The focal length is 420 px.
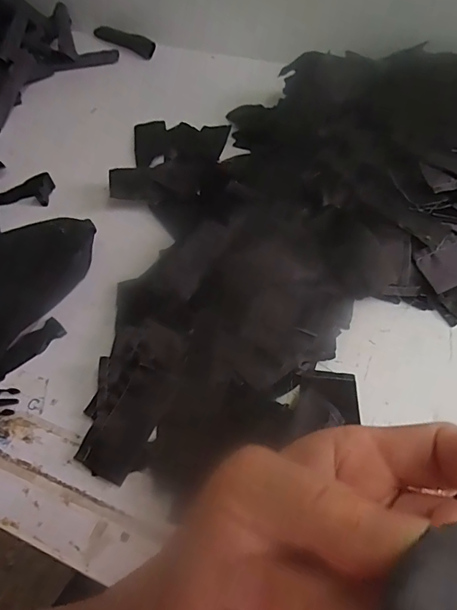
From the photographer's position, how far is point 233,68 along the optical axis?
0.88 meters

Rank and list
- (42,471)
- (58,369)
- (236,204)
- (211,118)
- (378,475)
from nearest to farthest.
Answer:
(378,475) → (42,471) → (58,369) → (236,204) → (211,118)

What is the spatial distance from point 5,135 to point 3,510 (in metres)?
0.64

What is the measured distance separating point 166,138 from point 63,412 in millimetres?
459

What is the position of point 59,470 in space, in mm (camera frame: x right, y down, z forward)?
(-160, 157, 402)

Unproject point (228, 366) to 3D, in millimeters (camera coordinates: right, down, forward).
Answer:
(0, 63, 430)

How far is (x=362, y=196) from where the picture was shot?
50.5 centimetres

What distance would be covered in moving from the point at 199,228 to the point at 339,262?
0.569ft

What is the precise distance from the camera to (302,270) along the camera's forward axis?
1.551 ft

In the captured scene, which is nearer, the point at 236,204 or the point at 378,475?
the point at 378,475

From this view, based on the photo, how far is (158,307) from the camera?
0.47 m

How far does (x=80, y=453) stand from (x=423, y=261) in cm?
42.2

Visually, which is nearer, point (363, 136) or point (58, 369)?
point (58, 369)

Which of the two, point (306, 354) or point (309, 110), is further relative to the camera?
point (309, 110)

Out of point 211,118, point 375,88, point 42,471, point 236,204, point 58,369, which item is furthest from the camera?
point 211,118

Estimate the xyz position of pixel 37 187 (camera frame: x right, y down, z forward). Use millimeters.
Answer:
(-274, -169, 610)

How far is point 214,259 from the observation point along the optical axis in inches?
19.44

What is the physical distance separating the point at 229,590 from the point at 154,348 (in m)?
0.33

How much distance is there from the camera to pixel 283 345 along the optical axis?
0.44m

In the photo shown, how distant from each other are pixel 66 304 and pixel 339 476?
0.44 metres

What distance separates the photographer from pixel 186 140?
2.240 ft

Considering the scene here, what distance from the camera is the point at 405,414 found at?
41.5 centimetres

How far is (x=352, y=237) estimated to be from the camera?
47.3 centimetres
